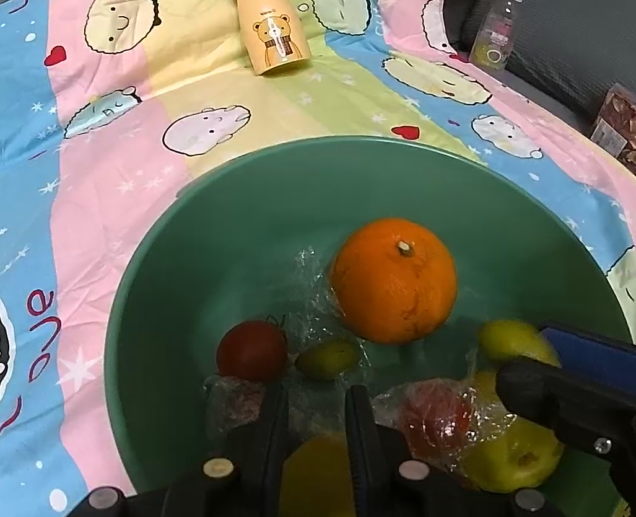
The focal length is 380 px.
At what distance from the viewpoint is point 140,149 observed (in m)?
0.306

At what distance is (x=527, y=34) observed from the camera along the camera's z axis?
0.481 m

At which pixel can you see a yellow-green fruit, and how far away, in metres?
(517, 457), 0.117 metres

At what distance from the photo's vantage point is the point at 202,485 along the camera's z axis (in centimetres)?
6.7

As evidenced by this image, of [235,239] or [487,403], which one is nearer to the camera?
[487,403]

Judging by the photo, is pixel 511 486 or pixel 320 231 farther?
pixel 320 231

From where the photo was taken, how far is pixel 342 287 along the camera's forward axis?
17.9 centimetres

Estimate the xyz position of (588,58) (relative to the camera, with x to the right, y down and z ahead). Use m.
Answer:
(0.418, -0.330, 0.423)

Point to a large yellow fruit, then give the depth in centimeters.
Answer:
(316, 497), 10.9 centimeters

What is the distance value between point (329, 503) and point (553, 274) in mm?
151

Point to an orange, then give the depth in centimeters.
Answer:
(394,289), 16.7 centimeters

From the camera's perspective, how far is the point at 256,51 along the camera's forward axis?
15.22 inches

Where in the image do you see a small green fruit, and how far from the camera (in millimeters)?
(327, 359), 169 millimeters

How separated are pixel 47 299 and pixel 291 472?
0.208 meters

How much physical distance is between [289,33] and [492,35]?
35.9 centimetres

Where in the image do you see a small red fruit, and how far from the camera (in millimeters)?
(252,349), 166 millimeters

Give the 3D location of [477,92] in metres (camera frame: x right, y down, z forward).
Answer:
(0.213, -0.231, 0.450)

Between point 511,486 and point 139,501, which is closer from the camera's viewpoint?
point 139,501

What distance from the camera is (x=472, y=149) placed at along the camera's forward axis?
33.7 cm

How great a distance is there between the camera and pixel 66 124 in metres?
0.364

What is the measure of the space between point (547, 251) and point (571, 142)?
34.7 centimetres

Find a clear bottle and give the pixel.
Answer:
(495, 29)

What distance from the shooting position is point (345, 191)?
19.4 centimetres
